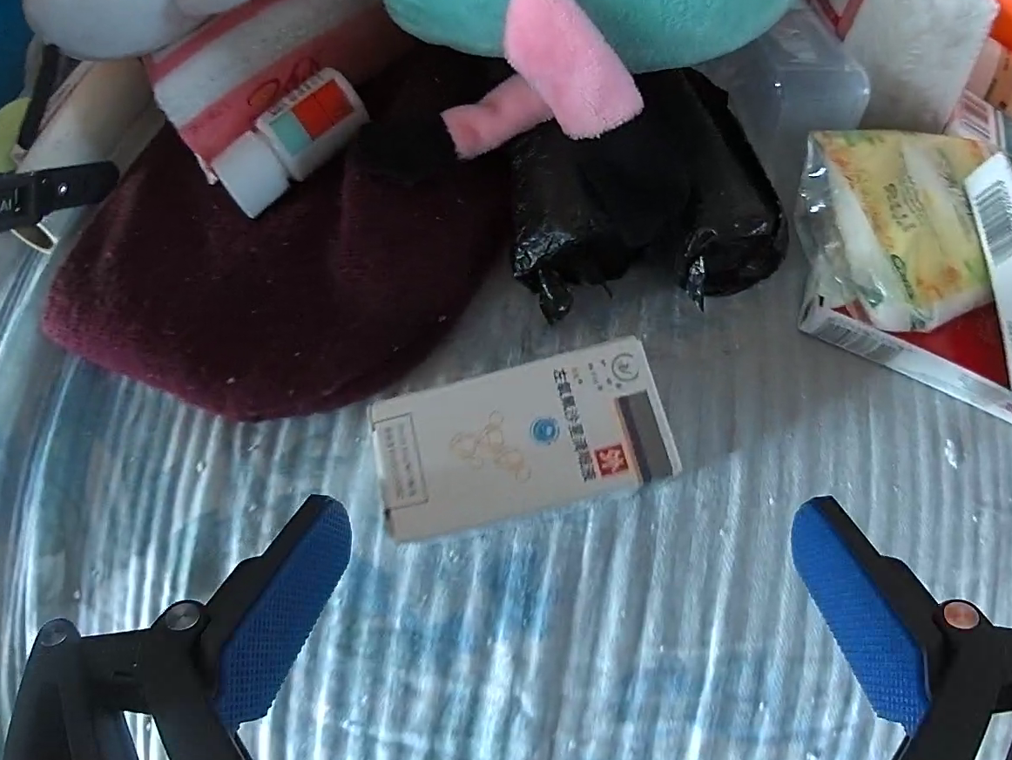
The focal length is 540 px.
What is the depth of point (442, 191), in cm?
14.2
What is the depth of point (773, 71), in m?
0.12
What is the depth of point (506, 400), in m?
0.11
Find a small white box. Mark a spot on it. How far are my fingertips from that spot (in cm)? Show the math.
Where the fingertips would meet: at (575, 491), depth: about 12.9 cm
Small white box: at (522, 446), depth: about 10.5 cm
Forward = object depth - fingertip depth = 10.5 - 12.9 = -2.4 cm
Right of the fingertips: about -1.1 cm
Down from the fingertips: about -1.6 cm
Distance = sqrt(forward^2 + right^2 + down^2) = sqrt((-2.4)^2 + (-1.1)^2 + (-1.6)^2) = 3.1 cm
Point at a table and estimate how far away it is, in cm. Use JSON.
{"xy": [583, 708], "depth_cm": 10.7}
